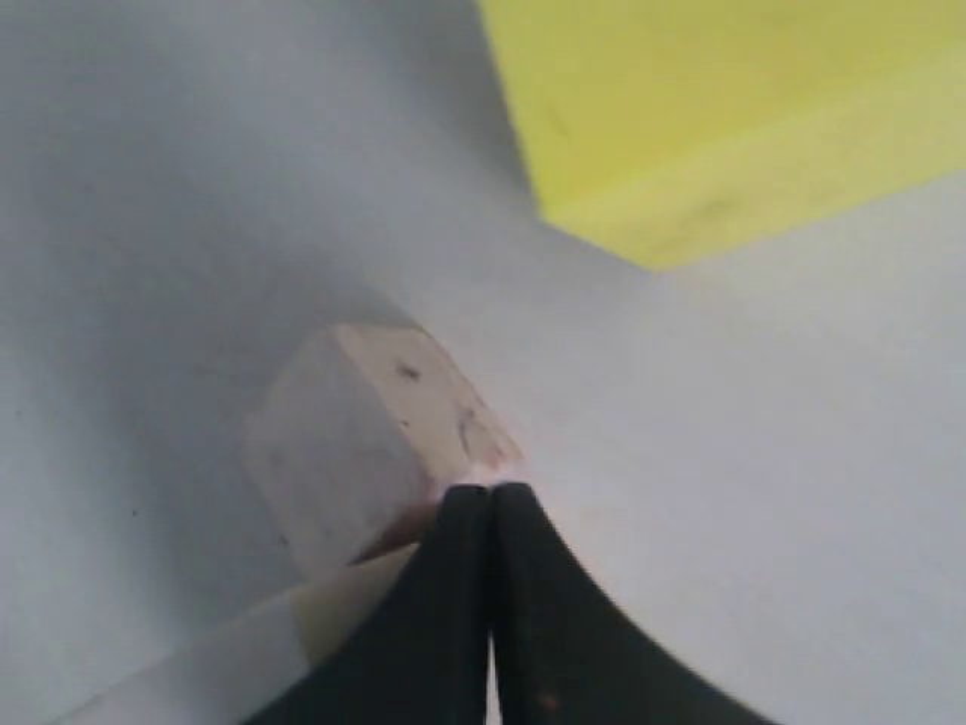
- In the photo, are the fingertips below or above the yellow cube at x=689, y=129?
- Below.
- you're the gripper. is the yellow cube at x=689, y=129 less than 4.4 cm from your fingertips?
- No.
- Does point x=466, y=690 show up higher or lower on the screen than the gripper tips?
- Lower.
